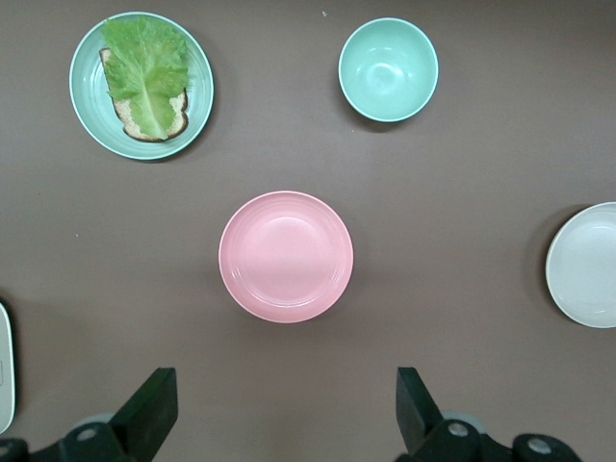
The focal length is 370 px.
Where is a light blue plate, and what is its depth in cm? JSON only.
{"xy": [92, 105], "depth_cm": 53.0}
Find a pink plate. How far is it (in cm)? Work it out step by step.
Location: (285, 252)
Opposite edges: (218, 256), (352, 256)
Apparent span = 352 - 218 = 134 px
Real span ≈ 19.7 cm
Distance from the camera = focal length × real span / apparent span = 370 × 19.7 / 134 = 54.4 cm
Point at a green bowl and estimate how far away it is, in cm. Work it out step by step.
Location: (388, 66)
Opposite edges: (339, 69), (438, 69)
Apparent span = 438 - 339 = 99 px
Real span ≈ 13.4 cm
Distance from the camera = focal length × real span / apparent span = 370 × 13.4 / 99 = 50.1 cm
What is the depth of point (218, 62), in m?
0.54
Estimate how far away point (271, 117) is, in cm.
55.1
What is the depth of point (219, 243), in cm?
57.2
